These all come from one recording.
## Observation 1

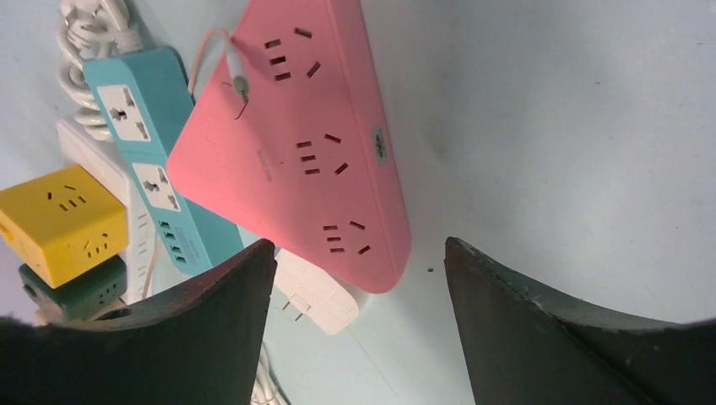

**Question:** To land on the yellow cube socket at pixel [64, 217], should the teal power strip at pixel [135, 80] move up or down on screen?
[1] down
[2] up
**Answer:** [1]

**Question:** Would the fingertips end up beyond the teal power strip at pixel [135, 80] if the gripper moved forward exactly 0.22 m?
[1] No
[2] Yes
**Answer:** [2]

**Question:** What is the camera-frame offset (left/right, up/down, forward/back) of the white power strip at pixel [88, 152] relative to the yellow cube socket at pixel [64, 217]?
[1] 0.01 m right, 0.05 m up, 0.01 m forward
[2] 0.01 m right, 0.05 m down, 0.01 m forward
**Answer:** [1]

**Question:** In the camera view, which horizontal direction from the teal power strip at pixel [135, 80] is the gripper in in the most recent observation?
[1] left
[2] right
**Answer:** [2]

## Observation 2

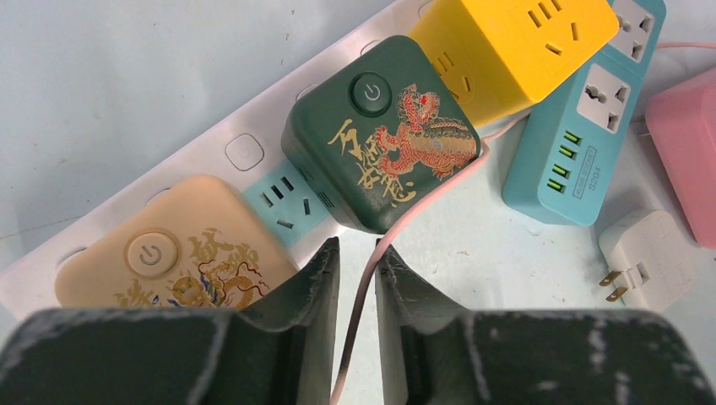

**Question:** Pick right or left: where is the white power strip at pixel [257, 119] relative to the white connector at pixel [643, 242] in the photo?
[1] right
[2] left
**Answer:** [2]

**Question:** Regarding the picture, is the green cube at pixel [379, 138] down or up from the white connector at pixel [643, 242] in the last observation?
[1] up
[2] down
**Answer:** [1]

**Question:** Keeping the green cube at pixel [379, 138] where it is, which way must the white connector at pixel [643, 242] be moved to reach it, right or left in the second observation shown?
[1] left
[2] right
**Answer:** [1]

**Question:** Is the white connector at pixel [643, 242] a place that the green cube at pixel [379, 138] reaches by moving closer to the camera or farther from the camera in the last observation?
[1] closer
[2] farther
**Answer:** [2]

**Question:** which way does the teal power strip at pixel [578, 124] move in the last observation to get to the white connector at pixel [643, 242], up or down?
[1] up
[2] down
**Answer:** [2]

